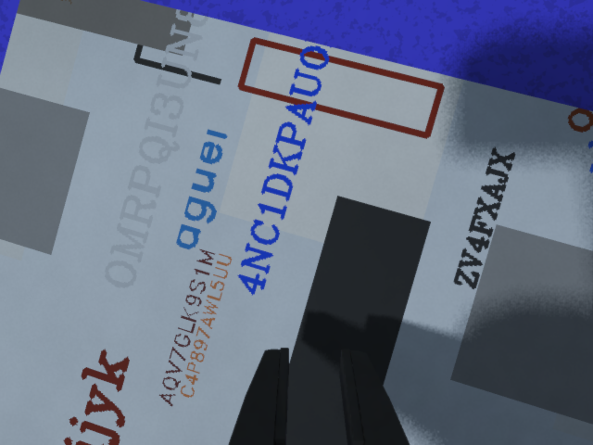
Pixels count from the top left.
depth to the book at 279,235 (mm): 130
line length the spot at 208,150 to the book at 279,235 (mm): 33
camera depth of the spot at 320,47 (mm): 129
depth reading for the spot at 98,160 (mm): 136
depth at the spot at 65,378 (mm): 137
